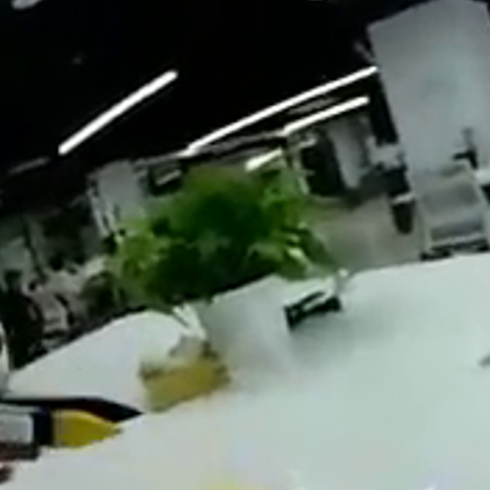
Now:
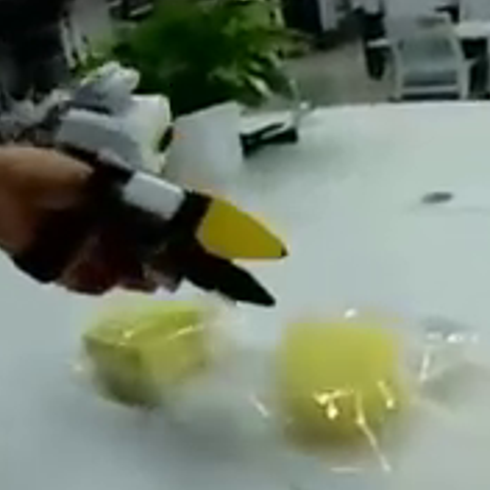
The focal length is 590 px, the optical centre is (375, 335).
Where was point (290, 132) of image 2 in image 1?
[333, 301]
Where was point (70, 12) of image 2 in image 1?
[98, 181]
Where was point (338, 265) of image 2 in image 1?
[403, 441]
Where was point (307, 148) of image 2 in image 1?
[353, 318]
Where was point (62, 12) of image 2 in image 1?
[90, 182]
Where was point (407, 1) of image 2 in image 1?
[426, 152]
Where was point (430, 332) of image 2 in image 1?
out of view
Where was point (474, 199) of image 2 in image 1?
out of view
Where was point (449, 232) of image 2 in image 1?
out of view
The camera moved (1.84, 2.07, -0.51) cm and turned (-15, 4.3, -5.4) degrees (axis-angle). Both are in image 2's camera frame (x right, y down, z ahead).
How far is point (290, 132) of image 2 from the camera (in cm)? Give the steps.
Same point in image 1: (333, 301)
Lens distortion: too large to triangulate
Depth ~ 106.3 cm
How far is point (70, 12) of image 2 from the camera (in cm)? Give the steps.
Same point in image 1: (98, 181)
Lens distortion: too large to triangulate
Depth ~ 438.9 cm
